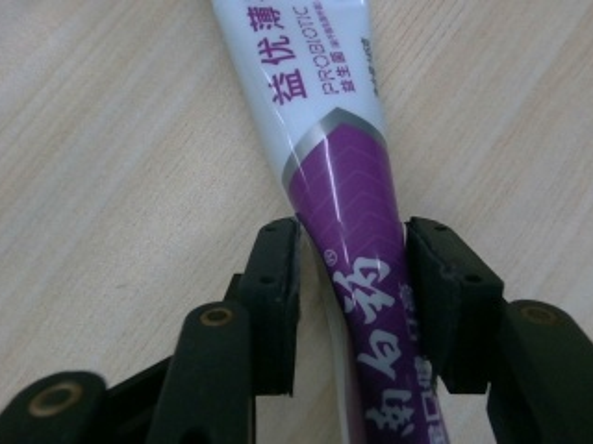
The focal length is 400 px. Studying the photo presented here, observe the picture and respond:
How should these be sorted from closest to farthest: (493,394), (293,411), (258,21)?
(493,394)
(258,21)
(293,411)

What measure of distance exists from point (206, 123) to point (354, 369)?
0.261 ft

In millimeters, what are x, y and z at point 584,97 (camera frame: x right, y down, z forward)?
(87, -38, 116)

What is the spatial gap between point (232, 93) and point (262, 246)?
0.056m

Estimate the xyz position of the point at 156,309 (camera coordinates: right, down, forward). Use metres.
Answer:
(-0.039, 0.025, 0.116)

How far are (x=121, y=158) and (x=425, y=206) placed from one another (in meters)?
0.089

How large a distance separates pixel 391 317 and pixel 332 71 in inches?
2.13

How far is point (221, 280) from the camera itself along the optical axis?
11.6cm

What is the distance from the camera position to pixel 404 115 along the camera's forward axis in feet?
0.380

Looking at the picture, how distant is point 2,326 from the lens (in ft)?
0.383

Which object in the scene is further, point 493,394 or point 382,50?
point 382,50

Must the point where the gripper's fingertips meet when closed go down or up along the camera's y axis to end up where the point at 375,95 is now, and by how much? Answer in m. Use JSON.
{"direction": "up", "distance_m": 0.036}

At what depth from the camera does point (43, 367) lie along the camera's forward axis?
0.116m

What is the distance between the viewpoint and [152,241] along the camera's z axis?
0.383ft

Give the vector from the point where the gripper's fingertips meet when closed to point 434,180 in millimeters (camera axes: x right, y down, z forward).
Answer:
(23, -19, 3)

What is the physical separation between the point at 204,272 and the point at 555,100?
4.56 inches

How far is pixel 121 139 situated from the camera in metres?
0.118

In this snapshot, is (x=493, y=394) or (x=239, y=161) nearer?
(x=493, y=394)

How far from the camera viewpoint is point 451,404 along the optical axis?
0.361ft

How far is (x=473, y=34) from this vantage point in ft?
0.384

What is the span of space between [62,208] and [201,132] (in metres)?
0.045

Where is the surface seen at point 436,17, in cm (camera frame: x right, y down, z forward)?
(4.2, -6.1, 11.7)

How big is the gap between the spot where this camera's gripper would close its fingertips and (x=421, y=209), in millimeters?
22

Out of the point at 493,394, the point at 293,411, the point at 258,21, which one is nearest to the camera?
the point at 493,394

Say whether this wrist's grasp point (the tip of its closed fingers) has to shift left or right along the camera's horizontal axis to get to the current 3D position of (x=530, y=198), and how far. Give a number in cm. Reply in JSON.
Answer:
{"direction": "right", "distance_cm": 5.2}

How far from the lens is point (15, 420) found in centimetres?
5.2
